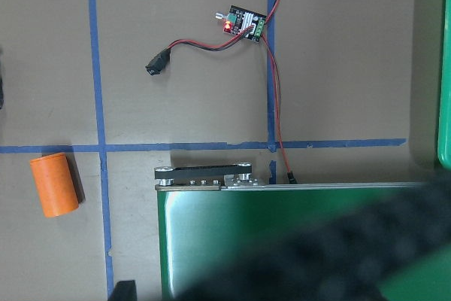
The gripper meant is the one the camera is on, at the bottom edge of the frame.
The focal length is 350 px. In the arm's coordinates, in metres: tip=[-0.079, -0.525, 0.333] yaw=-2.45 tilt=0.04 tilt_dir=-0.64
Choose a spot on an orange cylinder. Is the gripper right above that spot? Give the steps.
Orange cylinder: at (54, 183)
Where the gripper would land: (239, 286)
Offset right in the picture ≈ -0.230 m
Offset up in the picture ≈ 0.009 m
Picture right, in the arm's axes = (cos(yaw), sin(yaw)) = (cos(-2.45), sin(-2.45)) = (-0.770, -0.638)
Picture up, in the arm's axes = (-sin(yaw), cos(yaw)) = (0.638, -0.770)
Move = offset right × picture right + offset up × picture up = -0.230 × (-0.770, -0.638) + 0.009 × (0.638, -0.770) = (0.183, 0.140) m
Target = tip + move = (-0.079, -0.525) + (0.183, 0.140) = (0.104, -0.385) m
Distance to move = √(0.183² + 0.140²) = 0.230 m
Lined up (within 0.02 m)? 0.230 ≥ 0.02, so no
